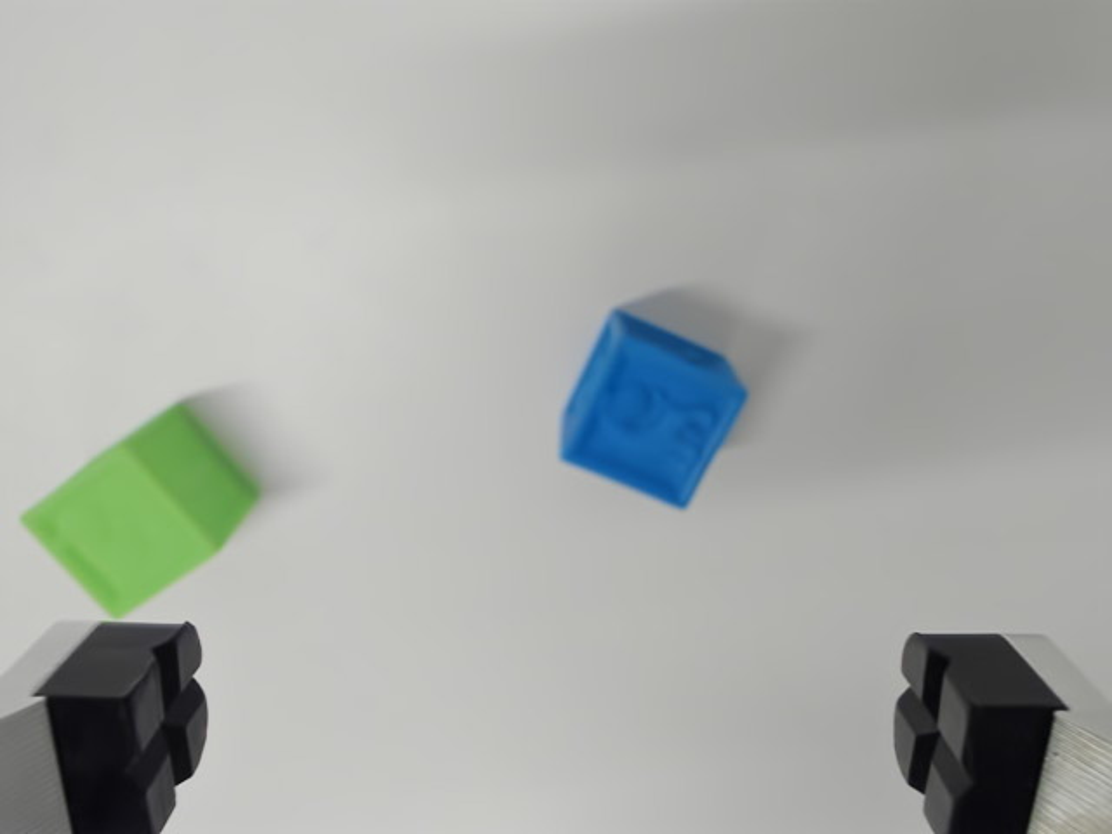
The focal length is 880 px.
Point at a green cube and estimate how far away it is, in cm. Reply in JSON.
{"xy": [143, 508], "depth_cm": 33.9}
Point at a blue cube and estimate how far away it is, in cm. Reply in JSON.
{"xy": [652, 409], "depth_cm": 32.9}
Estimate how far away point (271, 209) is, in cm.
35.4
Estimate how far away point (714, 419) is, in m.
0.33
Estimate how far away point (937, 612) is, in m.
0.41
